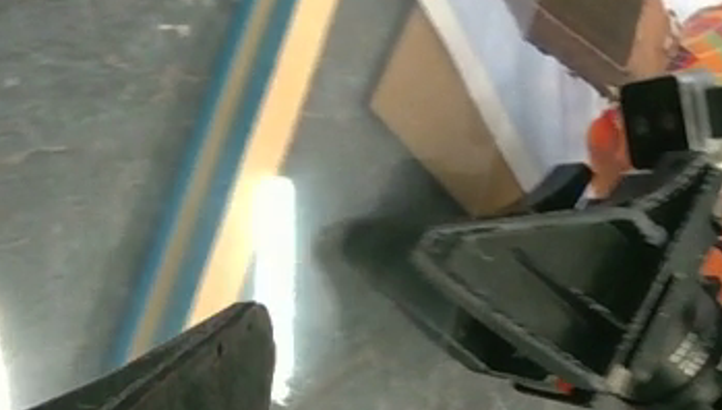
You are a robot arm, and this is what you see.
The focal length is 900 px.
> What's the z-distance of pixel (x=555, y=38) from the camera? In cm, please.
Approximately 42.9 cm.
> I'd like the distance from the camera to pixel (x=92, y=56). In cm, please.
Approximately 25.9 cm.
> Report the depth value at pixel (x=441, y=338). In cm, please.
Approximately 36.0 cm.
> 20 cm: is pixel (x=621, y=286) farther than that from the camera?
Yes.
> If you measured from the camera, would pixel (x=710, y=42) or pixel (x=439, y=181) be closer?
Pixel (x=439, y=181).
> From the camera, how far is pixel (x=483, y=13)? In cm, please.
Approximately 38.4 cm.
